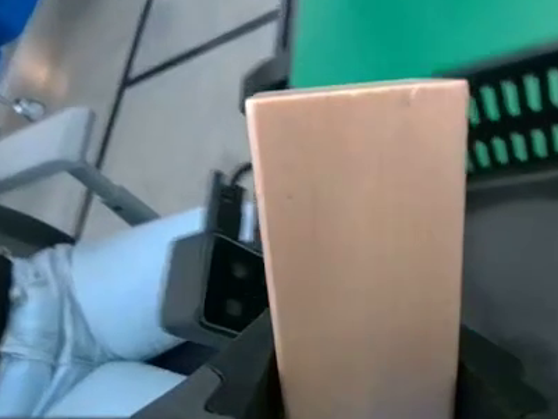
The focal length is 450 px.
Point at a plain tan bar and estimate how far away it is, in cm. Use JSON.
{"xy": [361, 247], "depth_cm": 6.7}
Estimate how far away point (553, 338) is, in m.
0.157
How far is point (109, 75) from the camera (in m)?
2.429
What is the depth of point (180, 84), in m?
1.951
